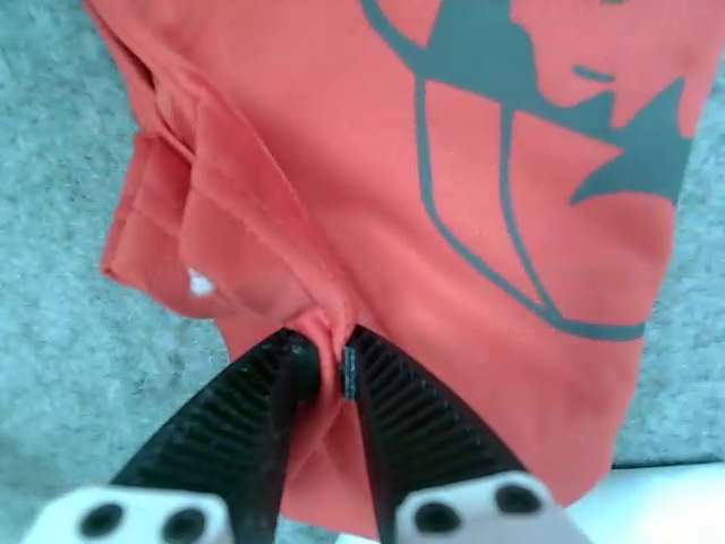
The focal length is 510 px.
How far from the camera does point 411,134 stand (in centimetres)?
12.9

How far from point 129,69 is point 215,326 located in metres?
0.083

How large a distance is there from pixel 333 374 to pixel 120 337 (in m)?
0.094

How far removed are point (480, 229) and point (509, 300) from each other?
0.023 meters

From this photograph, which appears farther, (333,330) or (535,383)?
(535,383)

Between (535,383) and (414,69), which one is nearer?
(414,69)

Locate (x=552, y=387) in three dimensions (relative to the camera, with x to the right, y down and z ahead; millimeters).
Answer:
(58, 36, 153)

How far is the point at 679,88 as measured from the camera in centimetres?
11.8

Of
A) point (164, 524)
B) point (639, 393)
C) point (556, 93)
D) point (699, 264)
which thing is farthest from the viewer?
point (639, 393)

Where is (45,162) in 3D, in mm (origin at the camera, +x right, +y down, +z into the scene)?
(-90, -30, 150)

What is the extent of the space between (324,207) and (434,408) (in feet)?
0.210

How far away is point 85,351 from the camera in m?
0.185

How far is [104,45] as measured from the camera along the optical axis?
5.16 inches

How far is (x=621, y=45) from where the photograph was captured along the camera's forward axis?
0.376 ft

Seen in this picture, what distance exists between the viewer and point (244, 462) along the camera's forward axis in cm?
8.6

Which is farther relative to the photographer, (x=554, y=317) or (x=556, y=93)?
(x=554, y=317)

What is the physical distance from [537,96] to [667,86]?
0.029 m

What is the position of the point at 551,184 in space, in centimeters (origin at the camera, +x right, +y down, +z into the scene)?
(4.9, -2.1, 13.1)

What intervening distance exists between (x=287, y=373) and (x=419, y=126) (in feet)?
0.222

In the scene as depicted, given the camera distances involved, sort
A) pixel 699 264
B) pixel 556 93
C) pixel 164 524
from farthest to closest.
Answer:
pixel 699 264 → pixel 556 93 → pixel 164 524

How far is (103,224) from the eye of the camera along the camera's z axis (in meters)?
0.158

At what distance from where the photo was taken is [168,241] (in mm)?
139

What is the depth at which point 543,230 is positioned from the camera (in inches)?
5.34
